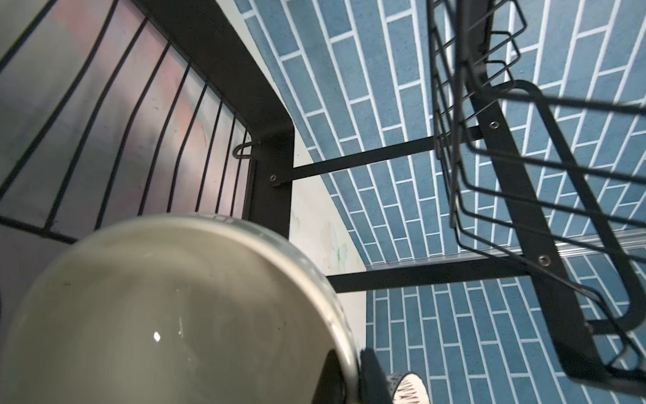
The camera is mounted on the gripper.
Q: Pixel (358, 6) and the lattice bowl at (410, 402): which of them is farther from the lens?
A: Pixel (358, 6), I'd say.
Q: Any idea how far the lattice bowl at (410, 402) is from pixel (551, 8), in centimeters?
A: Approximately 46.5 cm.
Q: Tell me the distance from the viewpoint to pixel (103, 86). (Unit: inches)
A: Depth: 6.7 in.
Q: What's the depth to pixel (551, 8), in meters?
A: That's 0.330 m.
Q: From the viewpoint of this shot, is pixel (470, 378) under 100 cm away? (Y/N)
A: Y.
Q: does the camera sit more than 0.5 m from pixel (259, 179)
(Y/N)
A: N.
